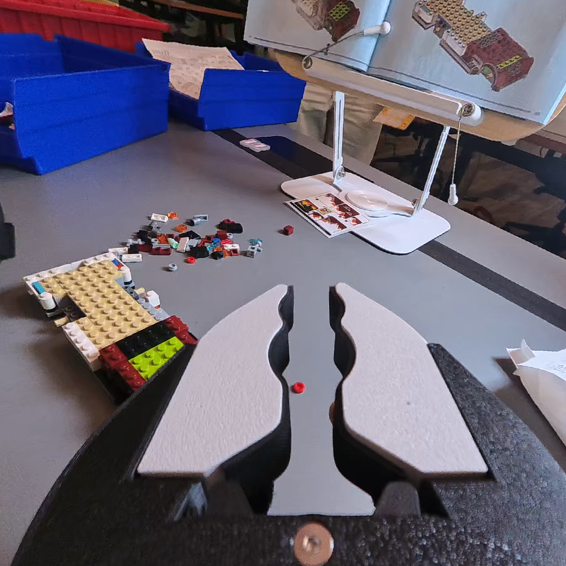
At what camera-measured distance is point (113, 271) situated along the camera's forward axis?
0.937 ft

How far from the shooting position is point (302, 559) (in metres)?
0.047

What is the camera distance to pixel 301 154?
656 millimetres

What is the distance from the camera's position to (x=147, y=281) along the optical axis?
12.30 inches

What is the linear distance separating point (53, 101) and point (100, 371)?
1.189 feet

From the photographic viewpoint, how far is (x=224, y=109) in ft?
2.237

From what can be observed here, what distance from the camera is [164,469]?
6.3 centimetres

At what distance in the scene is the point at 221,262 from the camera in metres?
0.350

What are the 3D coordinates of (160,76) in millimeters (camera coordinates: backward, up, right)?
(-575, 318, -186)

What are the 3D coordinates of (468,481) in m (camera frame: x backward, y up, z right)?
(-0.056, -0.037, 0.034)

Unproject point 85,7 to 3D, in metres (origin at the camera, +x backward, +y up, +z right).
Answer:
(-0.921, 0.658, -0.469)

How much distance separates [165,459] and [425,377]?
0.200 ft

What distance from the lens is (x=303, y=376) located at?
0.804 feet

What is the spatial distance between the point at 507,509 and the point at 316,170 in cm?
59.7

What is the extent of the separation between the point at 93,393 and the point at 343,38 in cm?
40.8

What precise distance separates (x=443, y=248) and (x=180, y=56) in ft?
2.212

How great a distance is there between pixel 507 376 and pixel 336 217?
0.279m

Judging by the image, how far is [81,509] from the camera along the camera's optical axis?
0.058 meters
